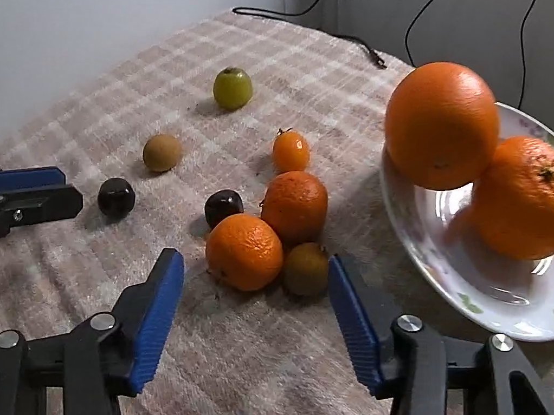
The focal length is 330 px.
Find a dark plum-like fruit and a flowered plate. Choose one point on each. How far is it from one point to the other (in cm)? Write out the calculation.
Dark plum-like fruit: pixel (224, 204), depth ≈ 18.7 cm
Flowered plate: pixel (440, 238), depth ≈ 16.8 cm
Gap in the image plane ≈ 12.6 cm
Depth gap = 18.7 − 16.8 = 1.9 cm
Total distance = √(gap in the image plane² + depth gap²) = √(12.6² + 1.9²) = 12.7 cm
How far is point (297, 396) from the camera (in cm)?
12.6
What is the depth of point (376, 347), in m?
0.067
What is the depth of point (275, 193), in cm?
17.0
